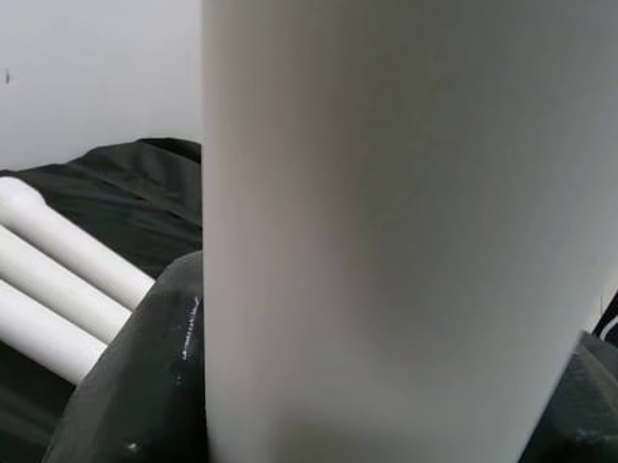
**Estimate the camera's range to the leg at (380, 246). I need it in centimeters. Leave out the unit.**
5.4

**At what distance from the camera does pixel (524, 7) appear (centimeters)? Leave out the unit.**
4.5

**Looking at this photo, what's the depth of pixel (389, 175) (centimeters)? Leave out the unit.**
5.1

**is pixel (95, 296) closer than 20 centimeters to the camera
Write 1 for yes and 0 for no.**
0

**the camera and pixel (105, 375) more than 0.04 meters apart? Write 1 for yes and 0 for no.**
1

